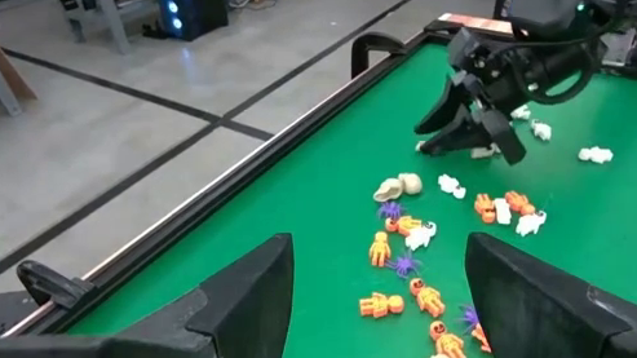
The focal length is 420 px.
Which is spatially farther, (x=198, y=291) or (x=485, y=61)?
(x=485, y=61)

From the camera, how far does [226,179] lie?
0.51 meters

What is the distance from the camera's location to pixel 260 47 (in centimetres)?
286.8

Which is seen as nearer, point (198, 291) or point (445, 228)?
point (198, 291)

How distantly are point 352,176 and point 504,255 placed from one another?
0.42m

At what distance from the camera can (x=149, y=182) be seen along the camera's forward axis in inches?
70.70

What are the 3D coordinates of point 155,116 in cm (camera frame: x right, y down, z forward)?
(-84.7, -32.4, 223.0)

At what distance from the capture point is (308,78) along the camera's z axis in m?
2.44

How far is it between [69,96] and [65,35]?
3.963 feet

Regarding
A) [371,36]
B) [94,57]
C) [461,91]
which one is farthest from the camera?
[94,57]

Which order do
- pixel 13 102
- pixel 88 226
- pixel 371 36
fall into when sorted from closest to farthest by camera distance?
1. pixel 371 36
2. pixel 88 226
3. pixel 13 102

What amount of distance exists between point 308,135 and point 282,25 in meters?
2.82

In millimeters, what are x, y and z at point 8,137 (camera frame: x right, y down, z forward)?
(-1584, -212, 2212)

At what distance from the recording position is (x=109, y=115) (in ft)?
7.52

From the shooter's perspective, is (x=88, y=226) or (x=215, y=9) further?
(x=215, y=9)

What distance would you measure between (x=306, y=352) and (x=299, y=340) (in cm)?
1.3

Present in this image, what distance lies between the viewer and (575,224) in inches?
16.05

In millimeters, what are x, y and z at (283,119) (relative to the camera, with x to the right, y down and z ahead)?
(-172, -298, 2118)

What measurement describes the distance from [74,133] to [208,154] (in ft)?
2.60

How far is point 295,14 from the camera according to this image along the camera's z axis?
331.9 cm

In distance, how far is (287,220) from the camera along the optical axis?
464 millimetres

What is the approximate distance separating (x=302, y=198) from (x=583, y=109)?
0.41m

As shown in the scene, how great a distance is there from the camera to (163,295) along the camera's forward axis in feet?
1.33
